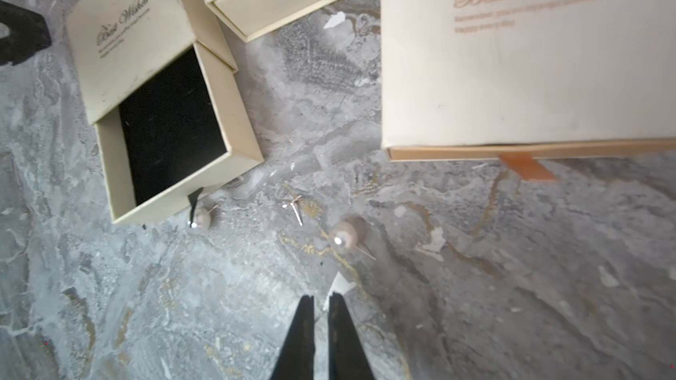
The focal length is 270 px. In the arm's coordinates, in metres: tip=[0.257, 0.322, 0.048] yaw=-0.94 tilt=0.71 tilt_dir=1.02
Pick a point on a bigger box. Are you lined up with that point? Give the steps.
Bigger box: at (552, 36)
Going straight down, the gripper lands at: (348, 286)
Error right in the picture ≈ 0.076 m
Error up in the picture ≈ 0.084 m
Picture right, in the arm's axes = (cos(yaw), sin(yaw)) = (cos(-0.94), sin(-0.94)) = (0.590, -0.808)
Picture up, in the arm's axes = (-sin(yaw), cos(yaw)) = (0.808, 0.590)
Move = error right · picture right + error up · picture up = 0.076 · (0.590, -0.808) + 0.084 · (0.808, 0.590) = (0.113, -0.012) m
Target = tip + move = (0.257, 0.322) + (0.113, -0.012) = (0.370, 0.310) m
Length of the move = √(0.113² + (-0.012)²) = 0.114 m
Lined up (within 0.02 m)? 0.114 ≥ 0.02, so no
